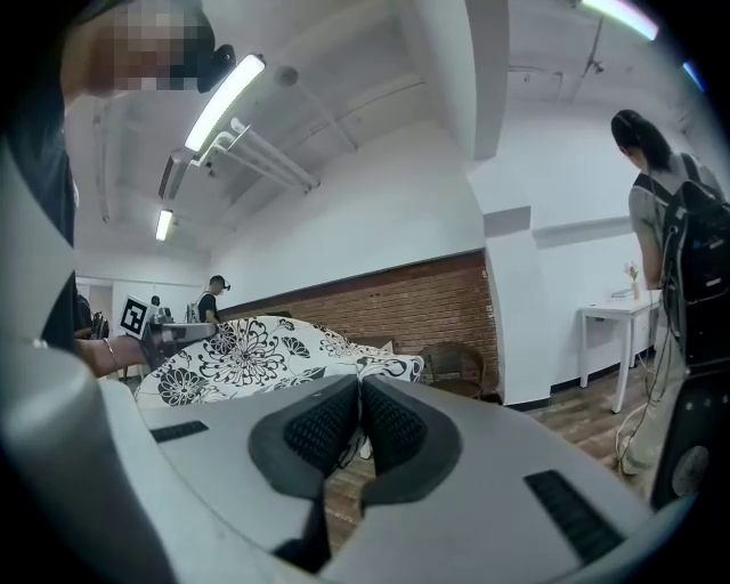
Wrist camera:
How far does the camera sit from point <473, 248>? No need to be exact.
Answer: Maybe 105 centimetres.
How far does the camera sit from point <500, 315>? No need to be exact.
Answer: Maybe 91 centimetres.
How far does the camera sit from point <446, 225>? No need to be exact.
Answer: Maybe 111 centimetres.
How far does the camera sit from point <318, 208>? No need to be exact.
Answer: Maybe 153 centimetres.
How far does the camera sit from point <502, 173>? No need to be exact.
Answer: Maybe 72 centimetres.
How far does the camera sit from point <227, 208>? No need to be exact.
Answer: Maybe 193 centimetres.
